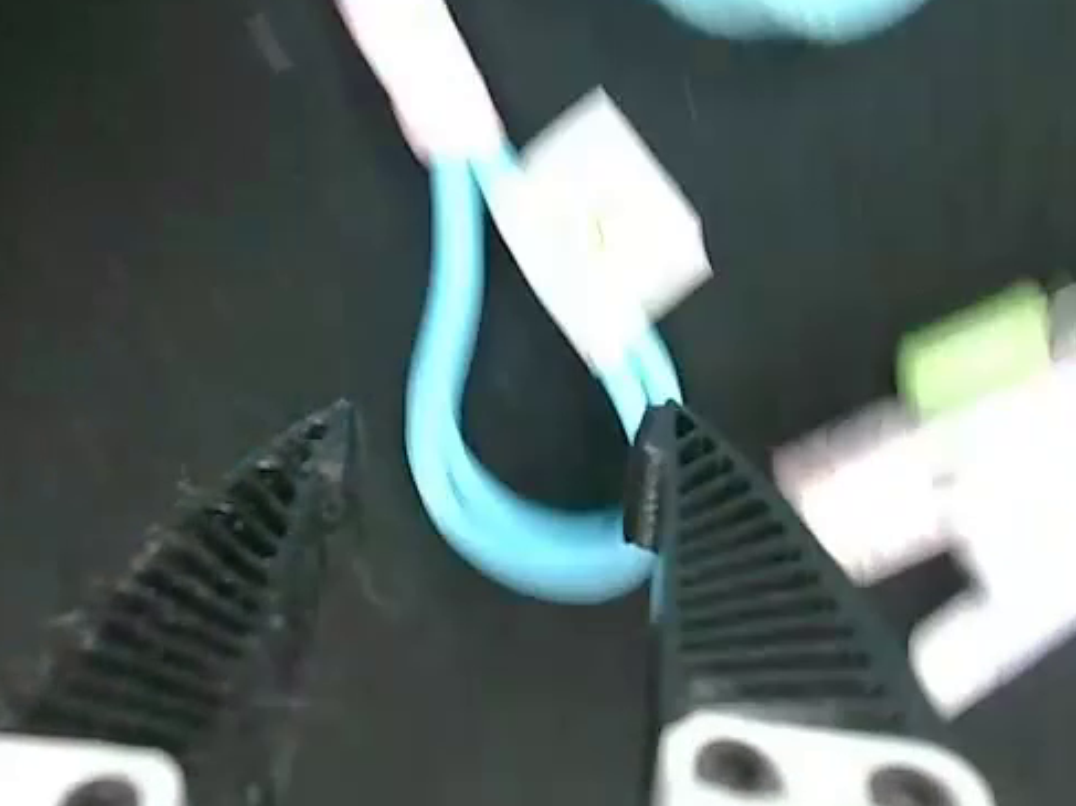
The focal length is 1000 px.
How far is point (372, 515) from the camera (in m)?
0.194
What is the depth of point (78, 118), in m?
0.167
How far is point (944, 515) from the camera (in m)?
0.194
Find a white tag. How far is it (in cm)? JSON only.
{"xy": [602, 228], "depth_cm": 17.8}
